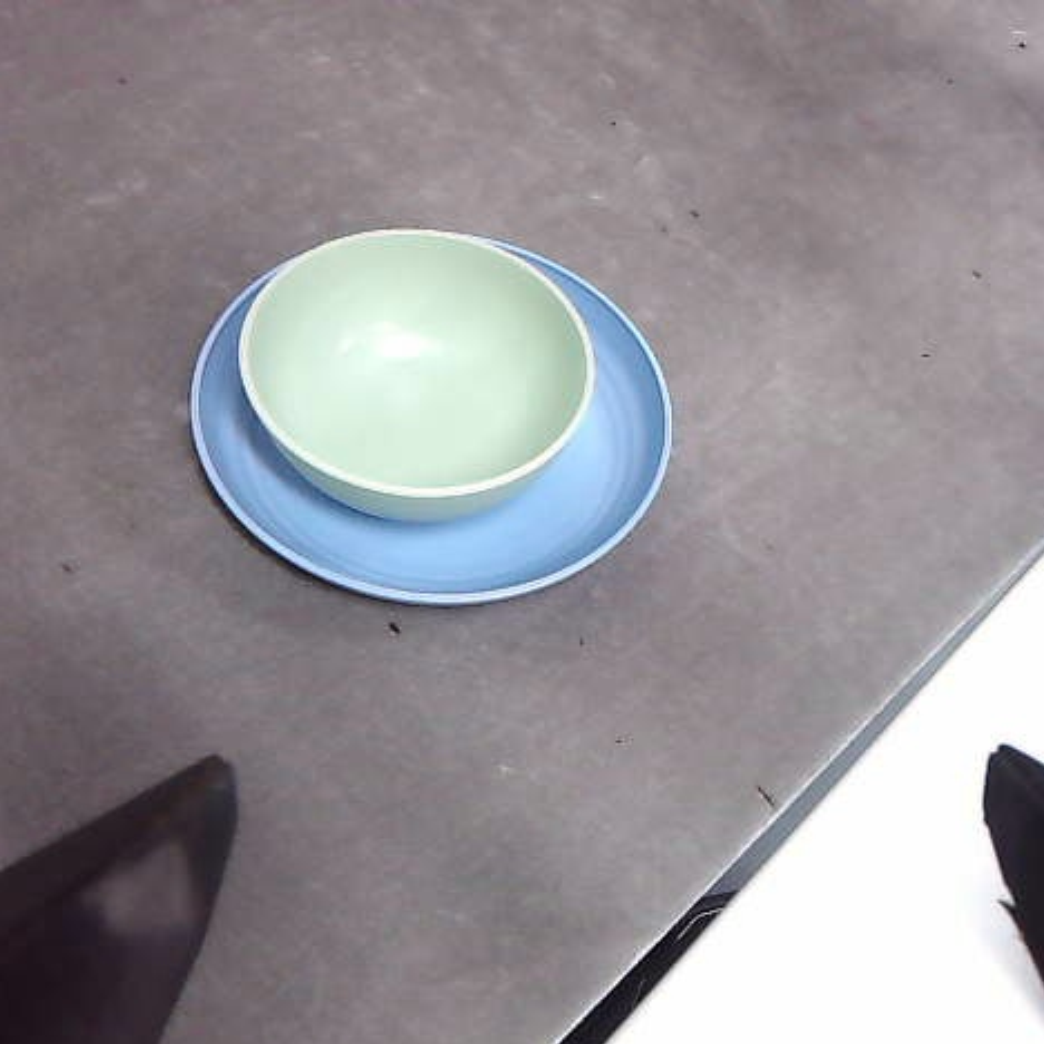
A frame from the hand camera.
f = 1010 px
**Please check if the green bowl's width goes beyond 3 in. Write 1 for yes and 0 for no.**
1

**The blue plate near 505,552 is how far from the green bowl near 416,366 (inches)?**
4.2 in

